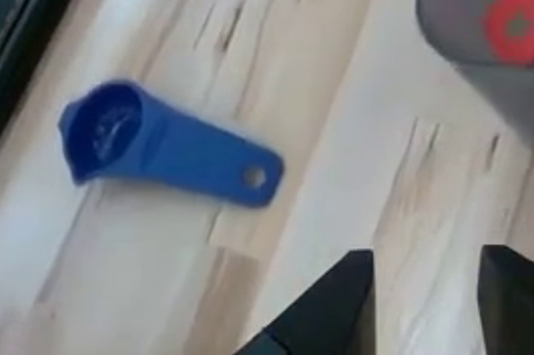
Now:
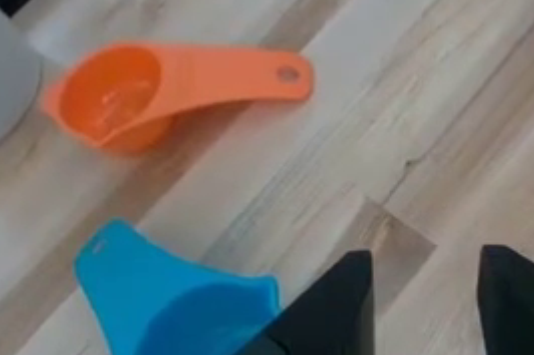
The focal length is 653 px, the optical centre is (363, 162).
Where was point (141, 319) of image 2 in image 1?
out of view
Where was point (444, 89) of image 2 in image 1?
out of view
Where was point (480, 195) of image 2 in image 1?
out of view
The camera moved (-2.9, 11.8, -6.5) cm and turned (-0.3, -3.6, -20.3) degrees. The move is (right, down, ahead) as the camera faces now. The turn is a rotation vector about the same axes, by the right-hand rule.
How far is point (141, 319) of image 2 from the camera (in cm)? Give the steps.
Match in image 1: out of view, so can't triangulate
Depth by eye ~ 25.3 cm
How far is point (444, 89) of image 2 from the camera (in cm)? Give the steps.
Match in image 1: out of view, so can't triangulate
Depth by eye ~ 30.3 cm
